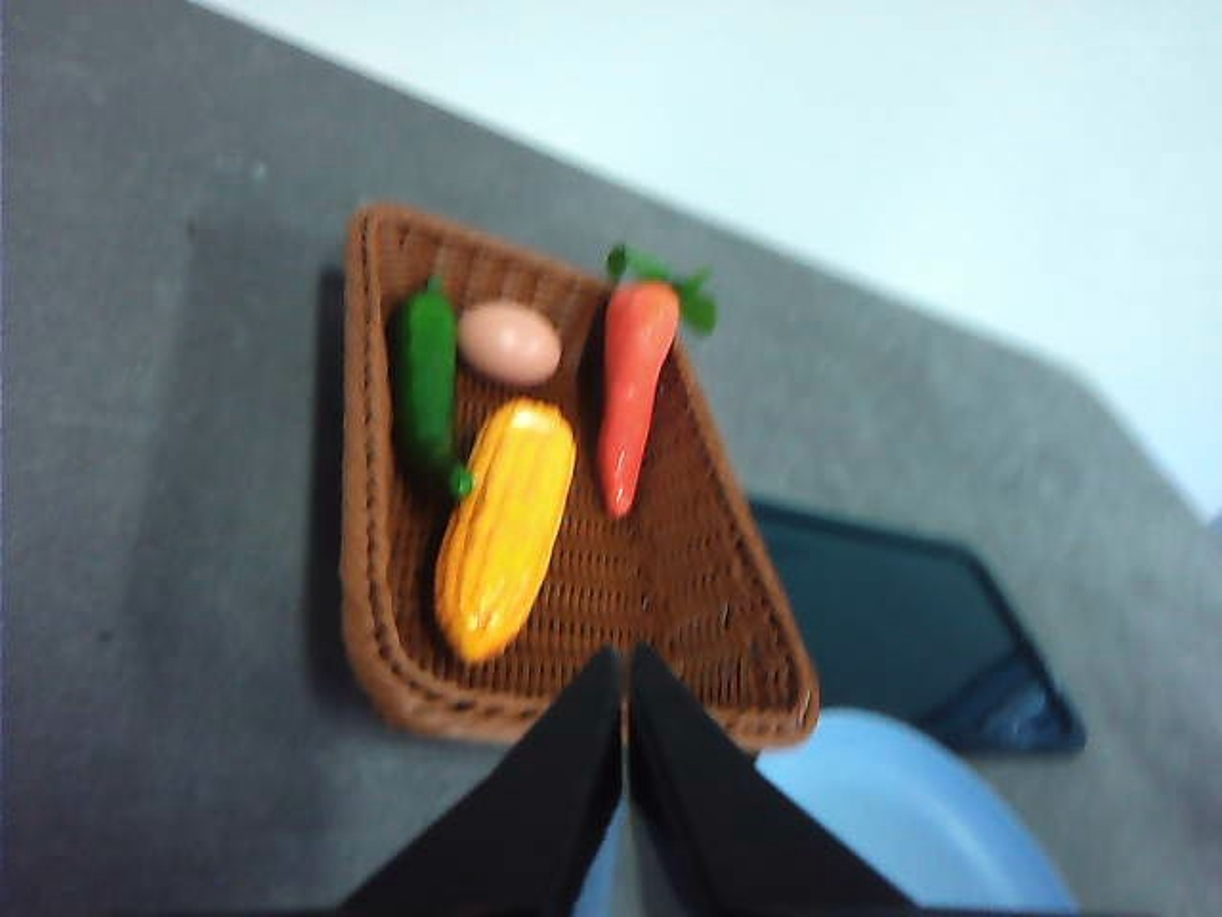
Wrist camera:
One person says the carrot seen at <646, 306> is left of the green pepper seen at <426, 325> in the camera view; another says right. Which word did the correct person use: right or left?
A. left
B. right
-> B
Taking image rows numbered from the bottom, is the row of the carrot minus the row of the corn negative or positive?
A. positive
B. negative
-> A
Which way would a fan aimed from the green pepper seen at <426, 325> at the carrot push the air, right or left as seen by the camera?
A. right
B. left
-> A
